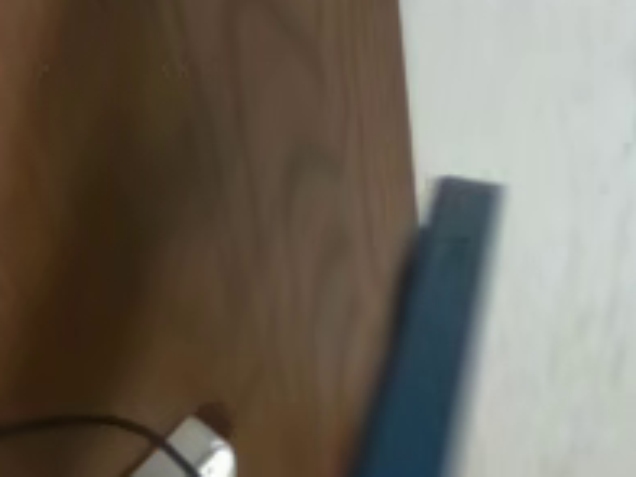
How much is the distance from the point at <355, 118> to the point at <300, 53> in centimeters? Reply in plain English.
A straight line from the point at <355, 118> to the point at <300, 53> would be 8.3 centimeters long.
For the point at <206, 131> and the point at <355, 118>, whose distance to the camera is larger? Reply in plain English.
From the camera's viewpoint, the farther of the point at <206, 131> and the point at <355, 118> is the point at <355, 118>.
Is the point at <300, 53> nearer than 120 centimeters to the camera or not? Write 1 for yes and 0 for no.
1
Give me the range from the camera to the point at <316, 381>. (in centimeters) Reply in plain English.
The distance from the camera to the point at <316, 381> is 73.1 centimeters.
